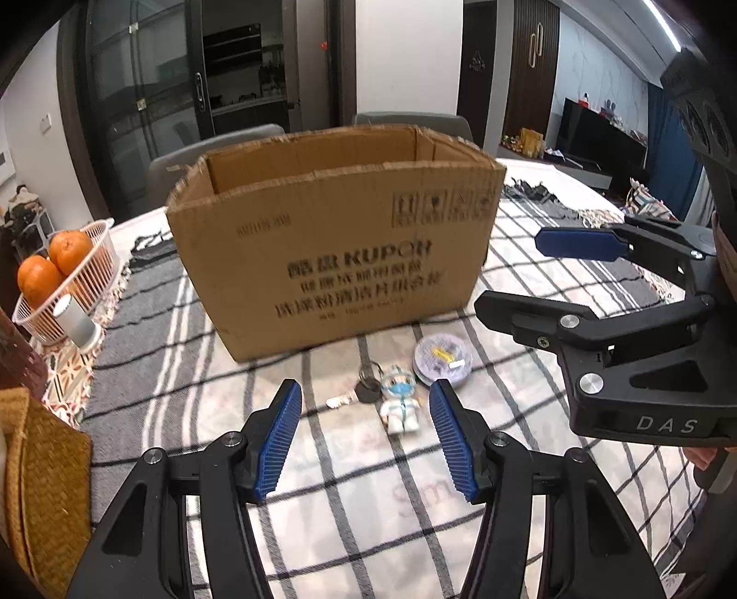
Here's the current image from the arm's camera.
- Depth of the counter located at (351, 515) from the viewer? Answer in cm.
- ~15.5 cm
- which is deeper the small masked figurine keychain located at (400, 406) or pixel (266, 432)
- the small masked figurine keychain located at (400, 406)
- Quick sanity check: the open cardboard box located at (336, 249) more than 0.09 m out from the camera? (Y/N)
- Y
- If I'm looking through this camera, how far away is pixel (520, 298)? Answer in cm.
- ~9.8 cm
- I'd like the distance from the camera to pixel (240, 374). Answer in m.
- ~0.228 m
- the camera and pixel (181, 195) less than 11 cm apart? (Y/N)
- N
